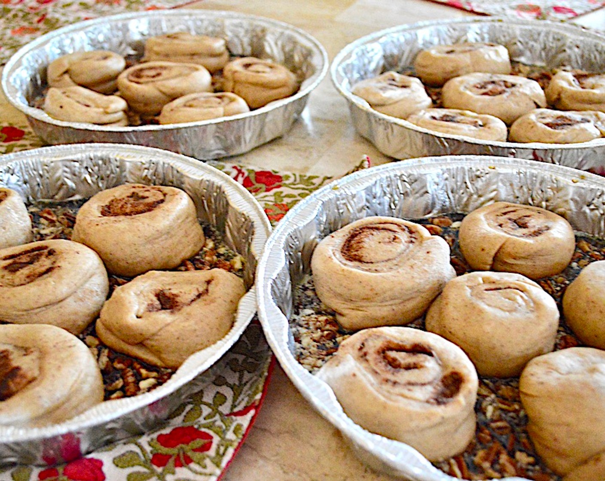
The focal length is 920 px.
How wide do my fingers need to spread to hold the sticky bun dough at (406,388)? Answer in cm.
6.3

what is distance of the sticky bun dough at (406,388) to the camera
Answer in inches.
14.6

